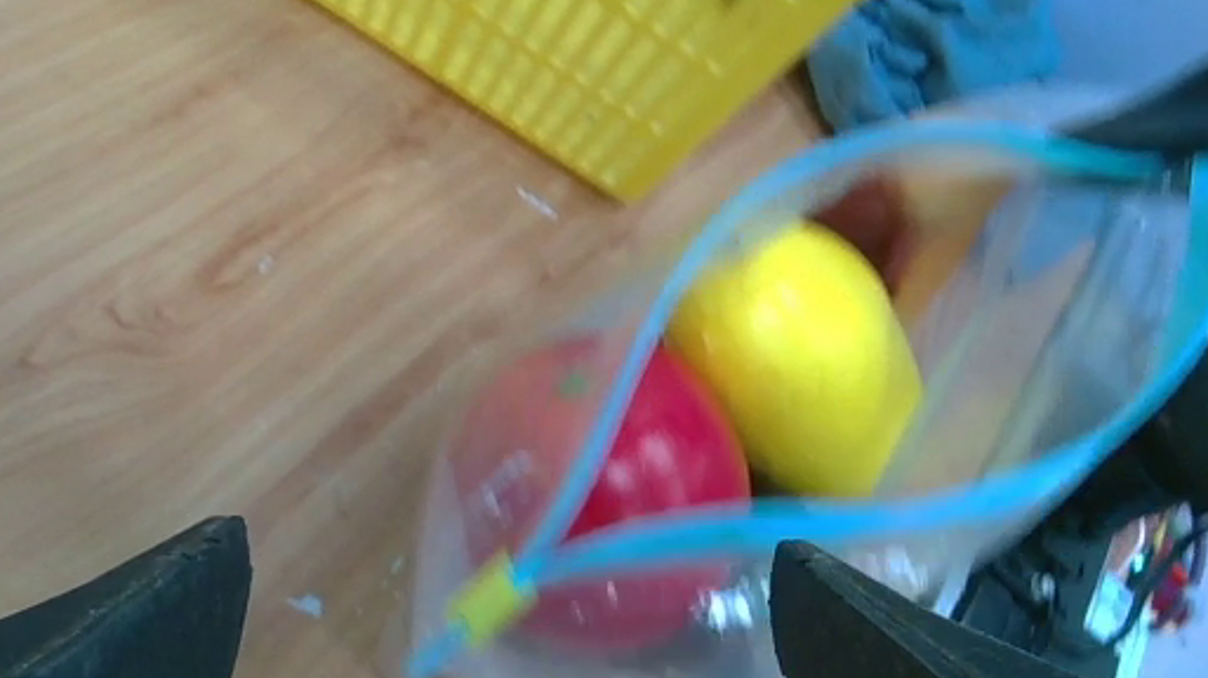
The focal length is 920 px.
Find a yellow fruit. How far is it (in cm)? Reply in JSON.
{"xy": [790, 328], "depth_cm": 23.3}
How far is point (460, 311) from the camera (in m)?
0.46
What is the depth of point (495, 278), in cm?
47.1
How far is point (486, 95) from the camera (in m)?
0.49
